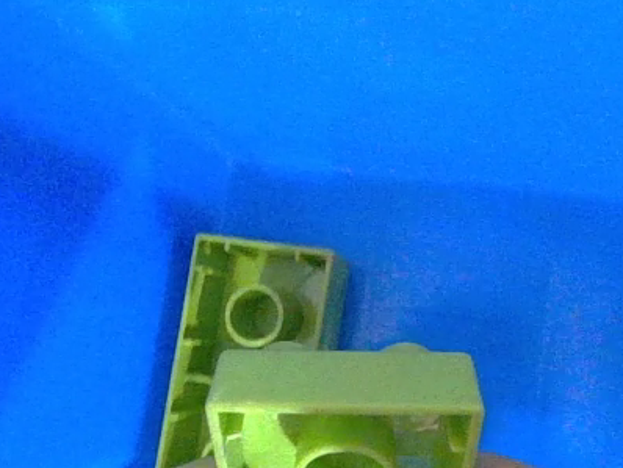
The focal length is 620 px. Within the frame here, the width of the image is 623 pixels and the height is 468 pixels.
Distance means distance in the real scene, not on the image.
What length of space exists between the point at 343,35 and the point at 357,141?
41 millimetres

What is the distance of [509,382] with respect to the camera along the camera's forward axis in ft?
0.46

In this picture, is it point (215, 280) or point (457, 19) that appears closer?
point (457, 19)

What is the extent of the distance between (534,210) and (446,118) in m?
0.04

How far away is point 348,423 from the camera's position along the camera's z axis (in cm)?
7.3

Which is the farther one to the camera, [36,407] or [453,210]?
[453,210]

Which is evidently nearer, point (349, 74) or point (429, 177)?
point (349, 74)

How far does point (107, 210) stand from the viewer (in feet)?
0.38

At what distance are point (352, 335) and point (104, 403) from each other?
0.191ft

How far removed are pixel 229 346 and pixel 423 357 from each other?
0.258 feet

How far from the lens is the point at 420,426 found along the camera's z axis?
7.5cm

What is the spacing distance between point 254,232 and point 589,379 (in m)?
0.09

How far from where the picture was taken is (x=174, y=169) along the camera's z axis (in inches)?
5.39

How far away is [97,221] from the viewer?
0.12 meters

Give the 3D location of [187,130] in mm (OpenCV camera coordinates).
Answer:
(-28, -23, 139)

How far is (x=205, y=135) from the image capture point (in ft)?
0.48

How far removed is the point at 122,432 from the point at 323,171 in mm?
76

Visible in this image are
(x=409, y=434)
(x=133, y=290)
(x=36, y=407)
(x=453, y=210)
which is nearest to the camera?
(x=409, y=434)

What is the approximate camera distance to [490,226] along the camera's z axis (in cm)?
14.5

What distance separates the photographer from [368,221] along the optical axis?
15.2cm

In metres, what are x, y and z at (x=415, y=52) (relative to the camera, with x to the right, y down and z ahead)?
(0.017, -0.029, 0.097)

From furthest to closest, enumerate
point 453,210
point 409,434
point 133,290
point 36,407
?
point 453,210 > point 133,290 > point 36,407 > point 409,434

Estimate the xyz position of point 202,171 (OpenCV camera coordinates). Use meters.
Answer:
(-0.026, -0.015, 0.147)
